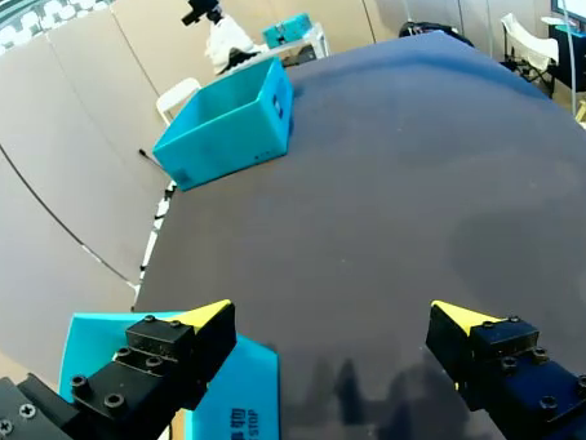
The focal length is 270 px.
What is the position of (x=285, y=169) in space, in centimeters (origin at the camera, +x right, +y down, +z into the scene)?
(-1.5, -10.1, 54.8)

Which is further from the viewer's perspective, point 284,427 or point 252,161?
point 252,161

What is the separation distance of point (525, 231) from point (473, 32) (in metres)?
2.355

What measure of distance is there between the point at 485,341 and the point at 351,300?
273mm

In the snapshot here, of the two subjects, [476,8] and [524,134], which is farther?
[476,8]

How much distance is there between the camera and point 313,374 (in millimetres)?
279

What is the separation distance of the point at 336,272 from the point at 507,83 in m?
0.626

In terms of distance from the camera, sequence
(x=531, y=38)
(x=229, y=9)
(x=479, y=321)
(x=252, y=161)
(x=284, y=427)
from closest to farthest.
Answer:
(x=479, y=321) < (x=284, y=427) < (x=252, y=161) < (x=531, y=38) < (x=229, y=9)

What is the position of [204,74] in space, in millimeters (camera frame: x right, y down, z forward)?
(-921, -1401, 2323)

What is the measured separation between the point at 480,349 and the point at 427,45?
1036 millimetres

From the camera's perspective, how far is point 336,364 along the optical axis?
0.277 metres

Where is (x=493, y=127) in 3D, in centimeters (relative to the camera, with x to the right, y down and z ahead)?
(37.6, -17.5, 39.3)

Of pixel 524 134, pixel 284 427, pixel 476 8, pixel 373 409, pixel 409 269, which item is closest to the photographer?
pixel 373 409

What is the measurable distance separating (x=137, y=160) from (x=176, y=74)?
3.101 feet

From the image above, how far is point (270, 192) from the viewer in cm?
52.0

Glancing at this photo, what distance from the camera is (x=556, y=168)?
28.0 cm

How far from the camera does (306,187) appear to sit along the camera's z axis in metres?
0.487

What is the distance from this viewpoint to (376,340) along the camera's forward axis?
27.7cm

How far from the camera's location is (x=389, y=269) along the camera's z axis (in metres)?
0.325

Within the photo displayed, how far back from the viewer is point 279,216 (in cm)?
46.9

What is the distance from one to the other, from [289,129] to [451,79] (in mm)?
443

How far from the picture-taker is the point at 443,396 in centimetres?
20.4

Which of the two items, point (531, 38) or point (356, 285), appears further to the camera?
point (531, 38)
